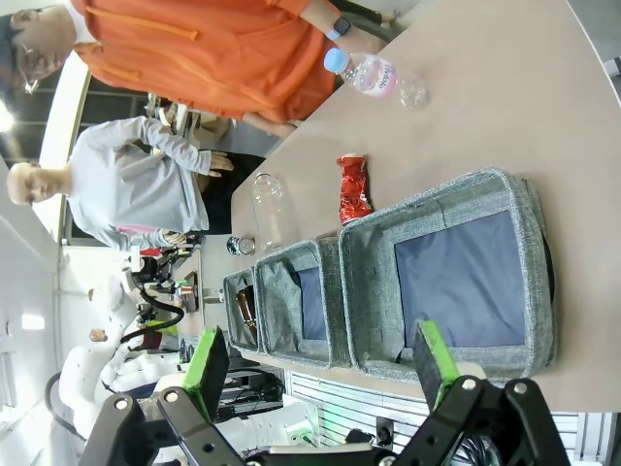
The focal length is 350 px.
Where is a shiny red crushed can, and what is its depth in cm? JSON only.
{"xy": [354, 201], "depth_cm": 59.2}
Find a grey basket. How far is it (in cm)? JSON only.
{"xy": [479, 194], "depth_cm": 39.0}
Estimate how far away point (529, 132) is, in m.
0.345
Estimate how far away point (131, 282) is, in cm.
93.6
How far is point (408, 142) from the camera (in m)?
0.524
